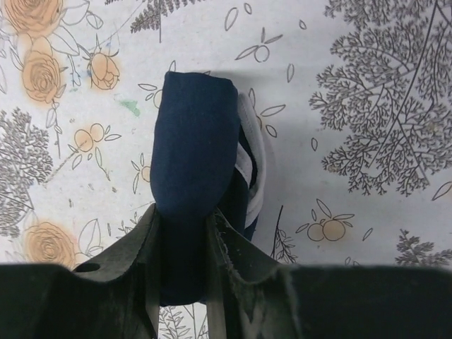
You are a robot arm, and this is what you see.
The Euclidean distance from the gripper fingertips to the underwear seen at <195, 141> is 4.4 centimetres.
